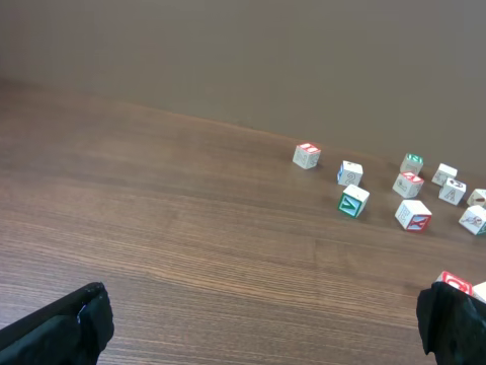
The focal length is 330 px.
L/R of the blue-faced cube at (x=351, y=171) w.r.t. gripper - right
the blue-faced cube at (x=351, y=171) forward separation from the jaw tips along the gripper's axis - 383 mm
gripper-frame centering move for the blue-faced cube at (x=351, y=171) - 122 mm to the right / 131 mm down
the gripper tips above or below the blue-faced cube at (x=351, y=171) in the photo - below
